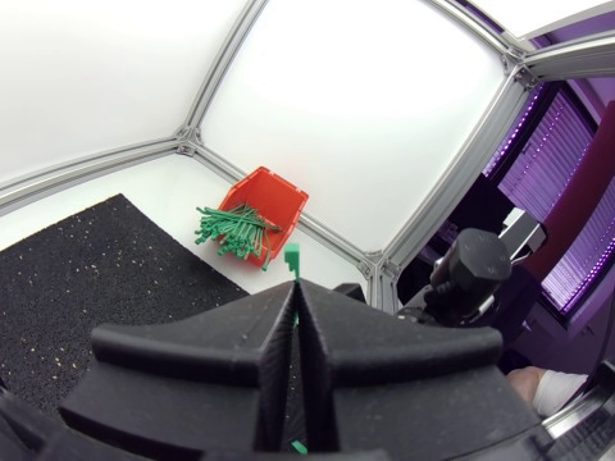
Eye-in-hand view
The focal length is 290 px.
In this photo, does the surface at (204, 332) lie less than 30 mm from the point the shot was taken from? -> no
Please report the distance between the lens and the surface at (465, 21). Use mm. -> 527
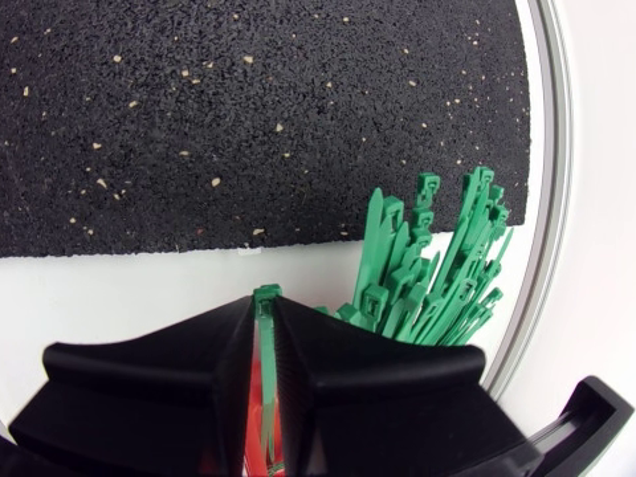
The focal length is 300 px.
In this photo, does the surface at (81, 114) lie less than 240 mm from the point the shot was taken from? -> yes
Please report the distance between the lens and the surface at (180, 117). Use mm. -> 136
